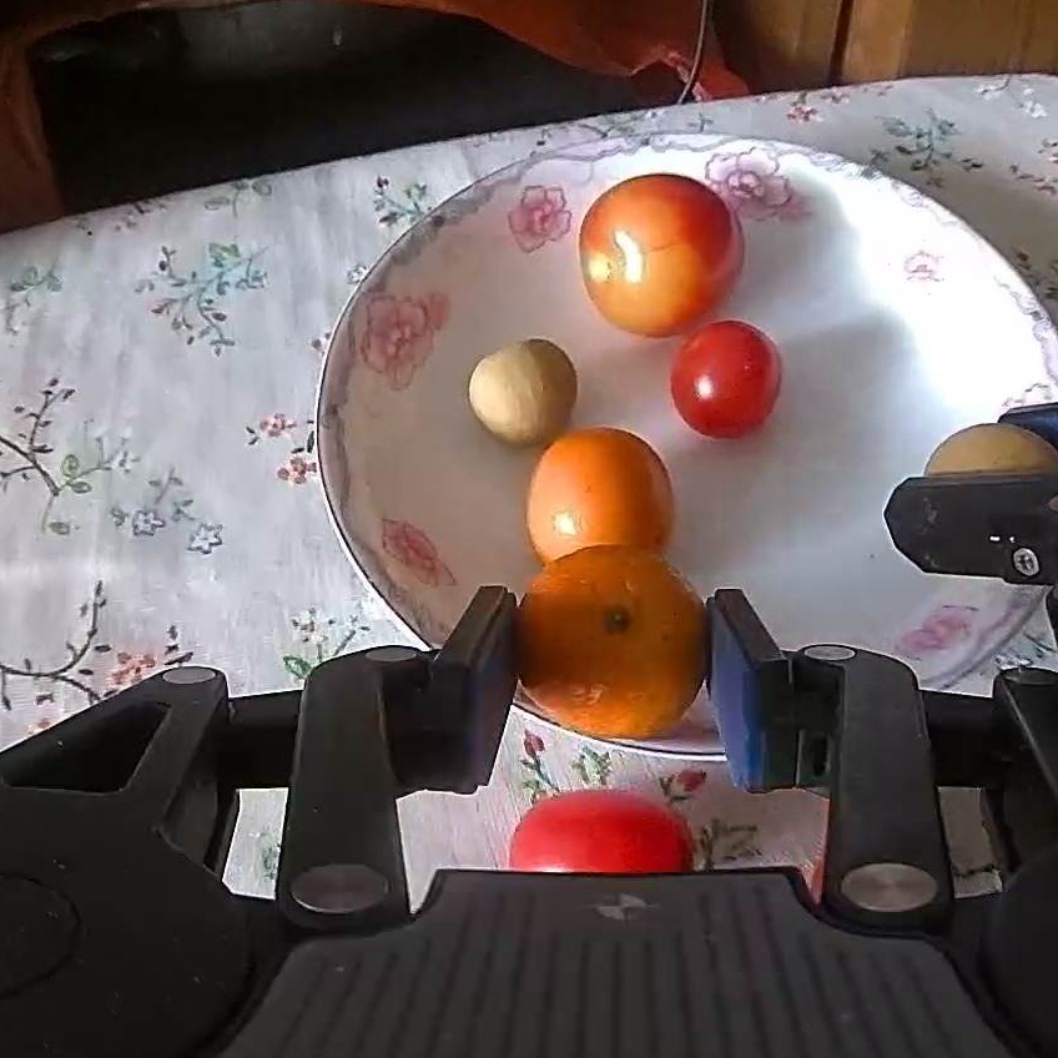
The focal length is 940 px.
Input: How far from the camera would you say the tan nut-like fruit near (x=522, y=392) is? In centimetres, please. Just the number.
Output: 21.2
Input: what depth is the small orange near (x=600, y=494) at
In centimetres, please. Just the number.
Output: 18.6
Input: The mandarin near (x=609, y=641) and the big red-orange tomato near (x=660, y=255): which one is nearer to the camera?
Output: mandarin
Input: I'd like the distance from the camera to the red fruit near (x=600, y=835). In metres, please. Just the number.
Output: 0.152
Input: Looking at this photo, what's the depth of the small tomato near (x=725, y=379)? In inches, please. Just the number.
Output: 8.5
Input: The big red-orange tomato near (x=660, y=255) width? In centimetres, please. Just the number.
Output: 4.1
